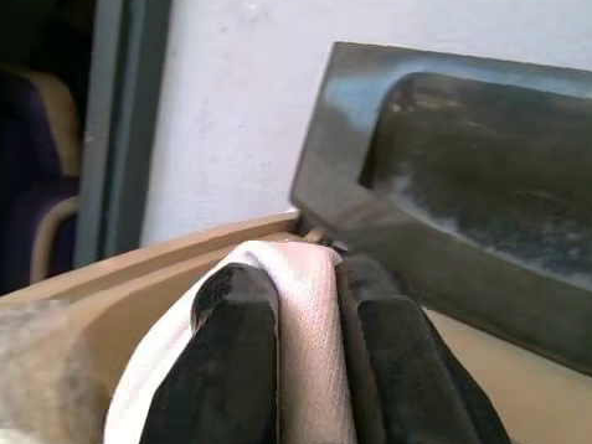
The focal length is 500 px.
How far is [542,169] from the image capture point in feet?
1.07

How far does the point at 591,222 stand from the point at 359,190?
6.08 inches

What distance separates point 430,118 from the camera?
0.36 m

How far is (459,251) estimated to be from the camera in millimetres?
354

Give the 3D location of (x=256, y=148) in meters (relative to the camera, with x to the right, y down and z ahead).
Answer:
(-0.050, -0.091, 0.626)

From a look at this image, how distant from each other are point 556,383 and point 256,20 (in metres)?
0.49

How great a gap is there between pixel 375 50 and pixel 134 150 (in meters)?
0.44

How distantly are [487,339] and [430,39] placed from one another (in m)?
0.31

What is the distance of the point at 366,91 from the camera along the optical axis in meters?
0.38

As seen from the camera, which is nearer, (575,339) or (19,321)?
(19,321)

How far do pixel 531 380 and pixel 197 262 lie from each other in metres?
0.23

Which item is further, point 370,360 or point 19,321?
point 19,321

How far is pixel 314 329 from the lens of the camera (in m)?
0.07

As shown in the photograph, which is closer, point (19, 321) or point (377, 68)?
point (19, 321)

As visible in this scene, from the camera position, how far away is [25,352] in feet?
0.60

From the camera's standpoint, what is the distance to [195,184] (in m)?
0.68

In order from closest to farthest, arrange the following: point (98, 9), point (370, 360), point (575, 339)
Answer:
point (370, 360), point (575, 339), point (98, 9)

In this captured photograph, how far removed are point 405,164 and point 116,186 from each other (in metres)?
0.47

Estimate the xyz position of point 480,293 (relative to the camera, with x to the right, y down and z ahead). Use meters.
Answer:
(0.124, 0.049, 0.343)

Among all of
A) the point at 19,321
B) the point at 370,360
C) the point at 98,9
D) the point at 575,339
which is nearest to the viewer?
the point at 370,360

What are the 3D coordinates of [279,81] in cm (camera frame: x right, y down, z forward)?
(-2.0, -16.6, 59.9)

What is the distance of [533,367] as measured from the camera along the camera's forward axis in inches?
12.91

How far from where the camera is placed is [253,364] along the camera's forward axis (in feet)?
0.20
